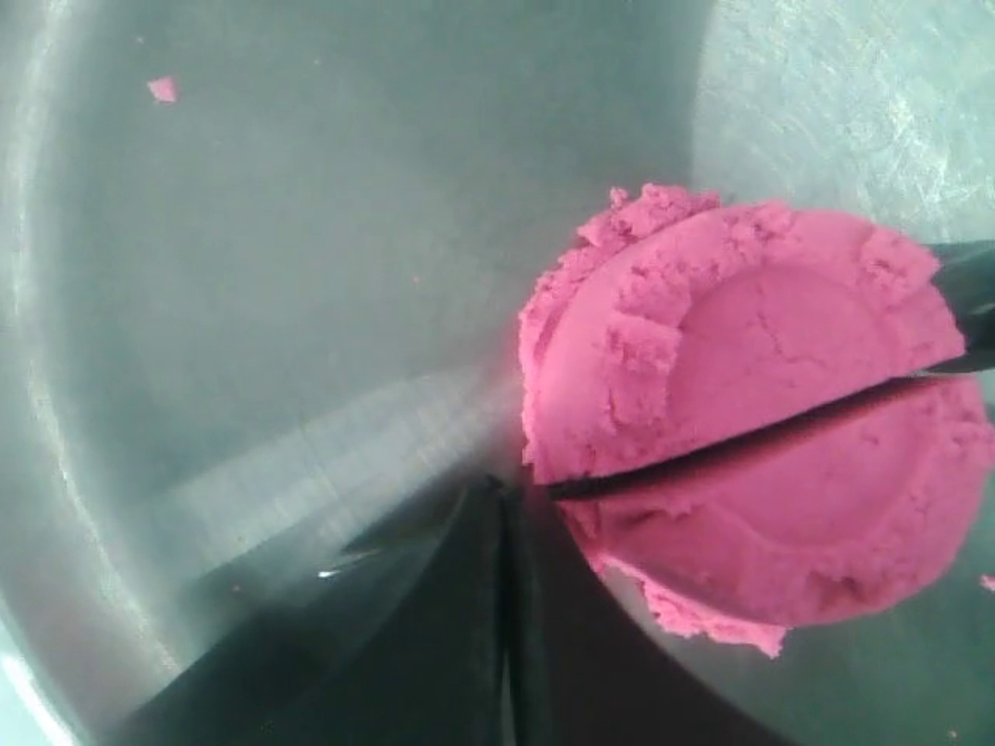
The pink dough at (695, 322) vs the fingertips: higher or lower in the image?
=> The pink dough at (695, 322) is higher in the image.
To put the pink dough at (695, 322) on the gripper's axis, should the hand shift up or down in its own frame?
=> Go up.
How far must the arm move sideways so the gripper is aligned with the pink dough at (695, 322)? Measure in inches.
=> 1.2 in right, roughly.
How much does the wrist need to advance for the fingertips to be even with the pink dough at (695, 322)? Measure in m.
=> 0.015 m or so.
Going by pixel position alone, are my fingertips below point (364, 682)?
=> No.
